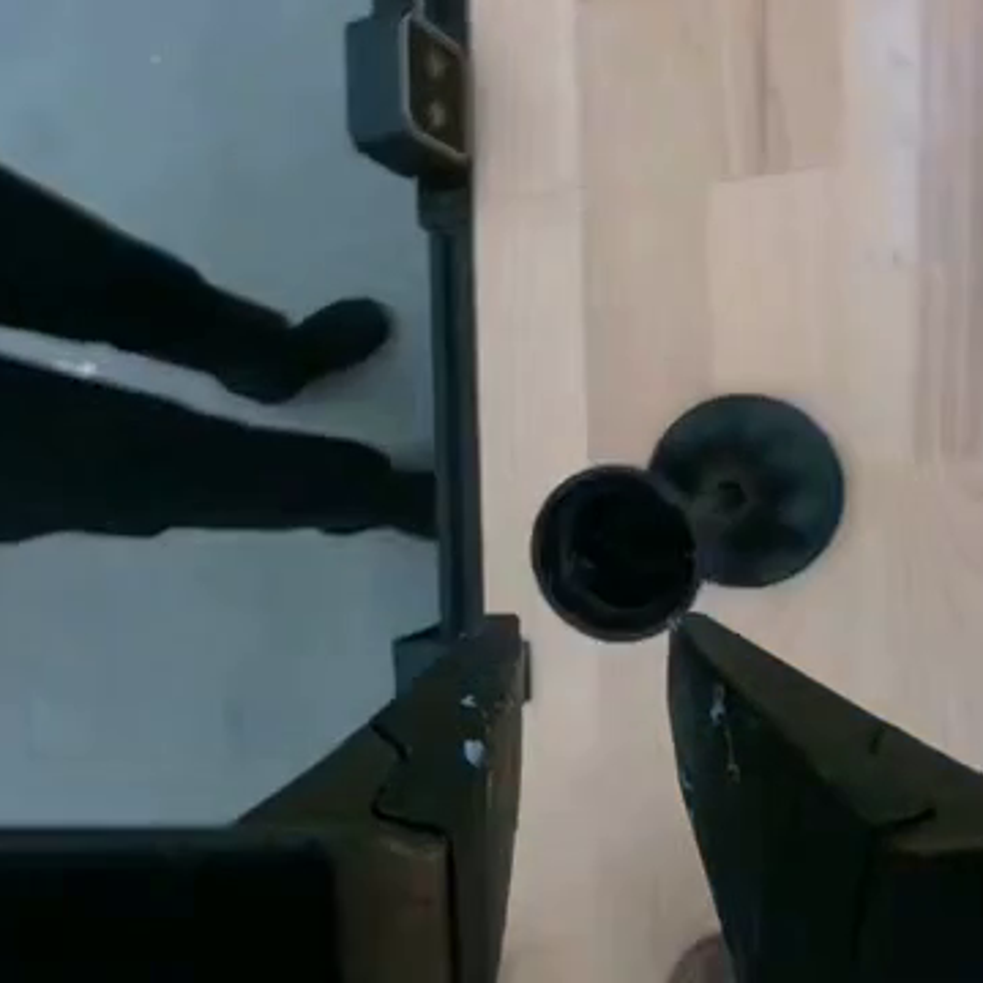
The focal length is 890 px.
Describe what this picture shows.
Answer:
A dark gripper reaches toward a round dark cup-like object and a dark disc on a light wooden surface, with a person's legs in dark clothing visible over a grey floor on the left.
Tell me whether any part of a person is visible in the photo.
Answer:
Yes, a person's legs are visible on the left side.
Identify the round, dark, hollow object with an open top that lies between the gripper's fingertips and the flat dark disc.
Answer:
It looks like a dark cup seen from above.
Is the gripper more to the left than the spot at (678,533) is? (yes/no)
Answer:
Yes.
